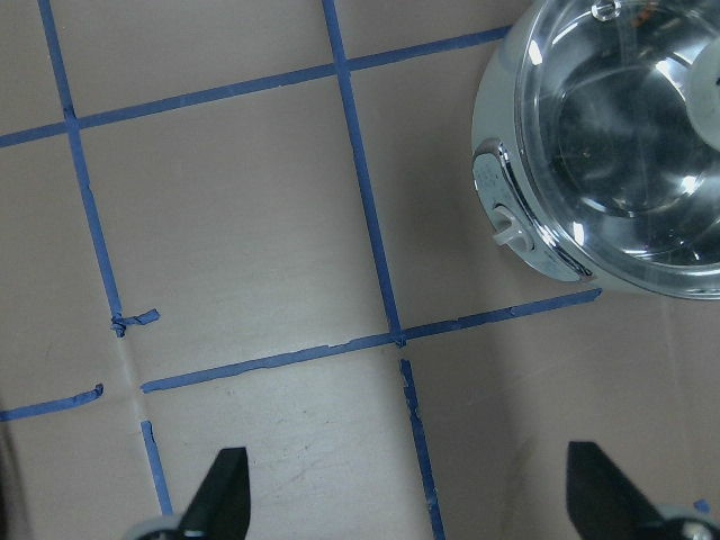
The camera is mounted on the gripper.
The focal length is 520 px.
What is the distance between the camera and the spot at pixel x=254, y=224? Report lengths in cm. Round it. Its depth is about 45 cm.
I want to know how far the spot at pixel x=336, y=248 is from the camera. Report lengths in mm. The camera is 454 mm from the spot at pixel x=336, y=248.
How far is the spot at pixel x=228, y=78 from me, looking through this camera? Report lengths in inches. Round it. Depth: 17 in.
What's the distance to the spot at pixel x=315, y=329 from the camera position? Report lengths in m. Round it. 0.46 m, roughly.
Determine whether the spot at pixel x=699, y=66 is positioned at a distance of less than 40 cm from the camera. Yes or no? yes
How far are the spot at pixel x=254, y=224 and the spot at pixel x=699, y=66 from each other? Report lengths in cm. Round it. I'd say 33 cm.
